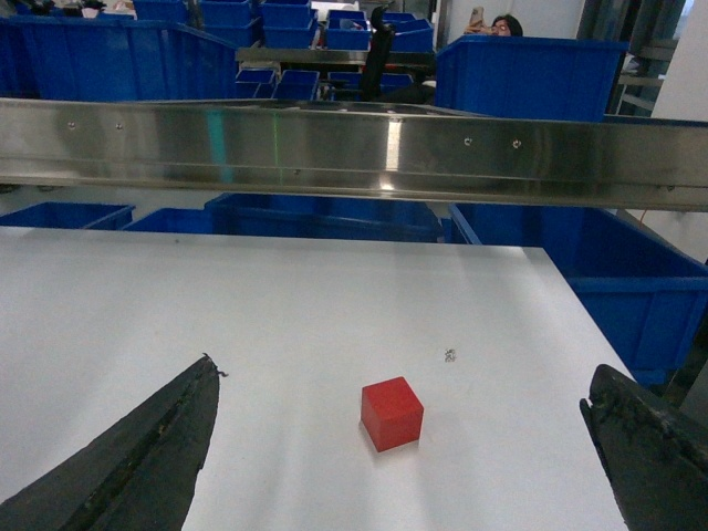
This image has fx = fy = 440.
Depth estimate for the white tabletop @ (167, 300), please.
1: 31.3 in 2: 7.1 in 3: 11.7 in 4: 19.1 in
4

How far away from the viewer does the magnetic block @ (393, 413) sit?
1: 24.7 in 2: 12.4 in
2

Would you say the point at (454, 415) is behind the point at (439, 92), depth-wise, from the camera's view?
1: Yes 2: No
2

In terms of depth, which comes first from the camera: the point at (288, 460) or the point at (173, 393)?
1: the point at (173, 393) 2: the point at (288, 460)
1

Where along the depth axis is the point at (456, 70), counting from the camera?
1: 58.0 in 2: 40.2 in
2

